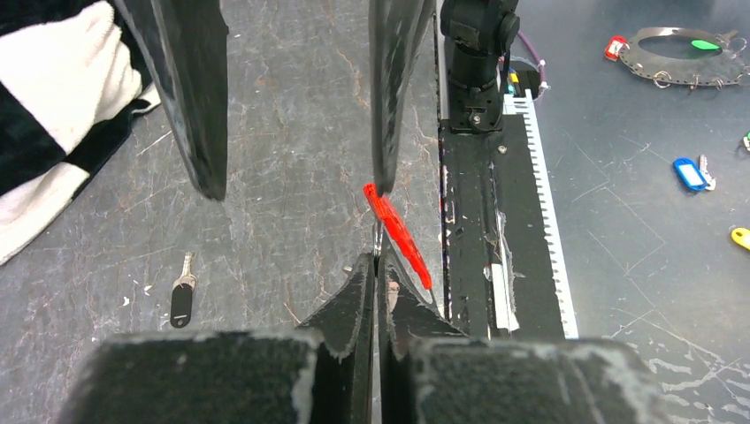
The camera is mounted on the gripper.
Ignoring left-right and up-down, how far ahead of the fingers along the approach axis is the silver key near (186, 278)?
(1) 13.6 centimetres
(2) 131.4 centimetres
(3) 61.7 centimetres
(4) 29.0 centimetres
1
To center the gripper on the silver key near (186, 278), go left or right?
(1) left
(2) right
1
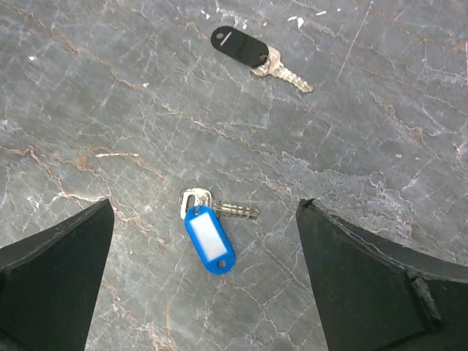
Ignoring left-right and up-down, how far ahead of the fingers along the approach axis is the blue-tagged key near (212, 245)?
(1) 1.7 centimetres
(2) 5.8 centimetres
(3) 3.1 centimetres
1
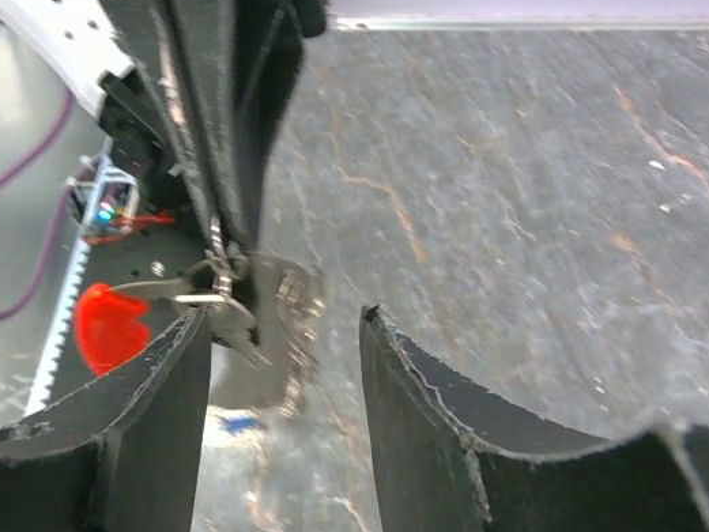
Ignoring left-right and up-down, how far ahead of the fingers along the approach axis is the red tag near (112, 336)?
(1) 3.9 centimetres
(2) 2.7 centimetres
2
